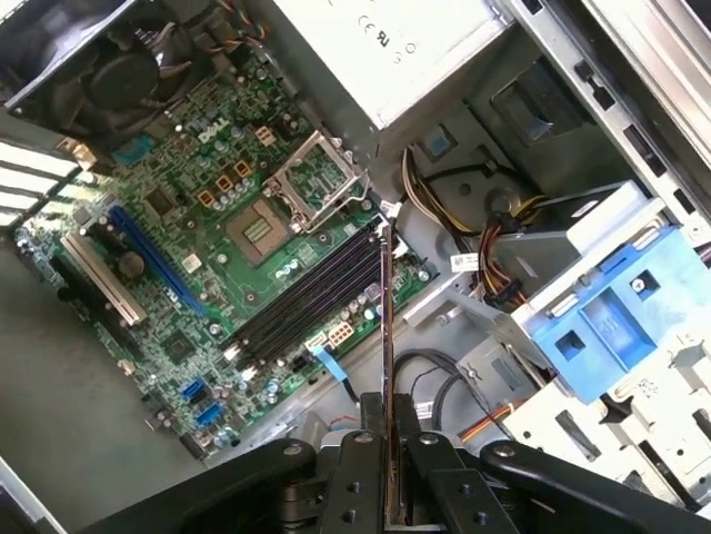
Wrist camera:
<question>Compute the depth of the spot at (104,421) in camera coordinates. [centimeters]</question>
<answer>roughly 30.7 cm</answer>
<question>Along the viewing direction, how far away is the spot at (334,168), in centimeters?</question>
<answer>roughly 34.6 cm</answer>
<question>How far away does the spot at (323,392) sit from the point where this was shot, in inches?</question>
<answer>roughly 14.6 in</answer>
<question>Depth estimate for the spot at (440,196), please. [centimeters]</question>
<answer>roughly 35.6 cm</answer>
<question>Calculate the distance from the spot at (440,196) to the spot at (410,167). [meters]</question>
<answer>roughly 0.039 m</answer>
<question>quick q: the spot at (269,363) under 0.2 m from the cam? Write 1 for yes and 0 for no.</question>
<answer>0</answer>
